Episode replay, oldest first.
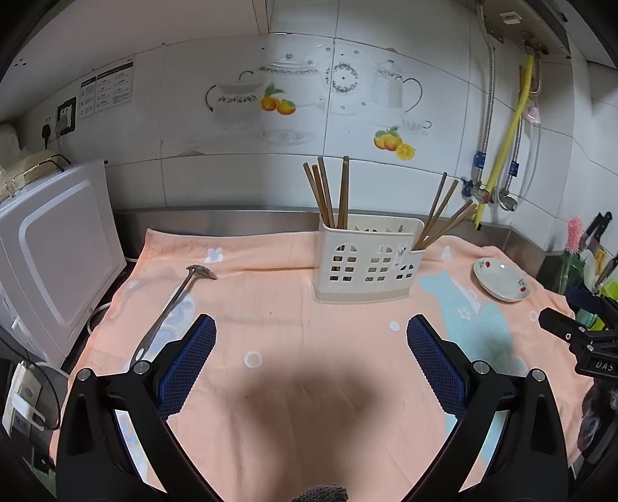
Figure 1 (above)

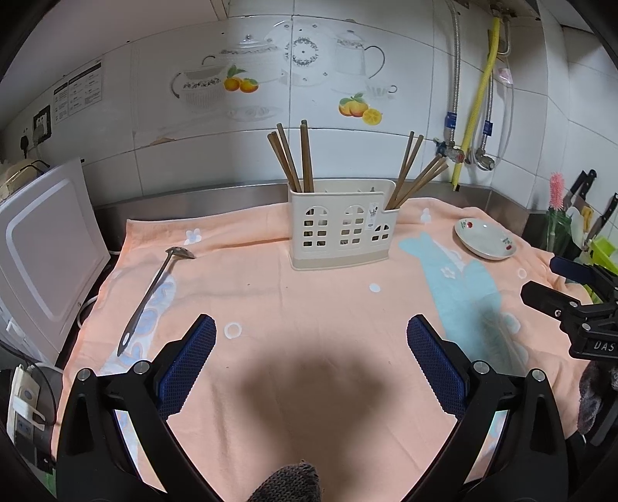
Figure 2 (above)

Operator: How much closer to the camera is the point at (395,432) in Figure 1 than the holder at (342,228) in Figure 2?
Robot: 17.5 cm
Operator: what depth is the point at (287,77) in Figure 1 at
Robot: 35.0 cm
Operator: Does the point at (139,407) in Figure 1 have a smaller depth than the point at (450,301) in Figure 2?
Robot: yes
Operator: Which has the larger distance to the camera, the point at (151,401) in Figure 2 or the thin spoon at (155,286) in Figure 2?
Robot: the thin spoon at (155,286) in Figure 2
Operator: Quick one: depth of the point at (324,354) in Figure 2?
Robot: 27.9 cm
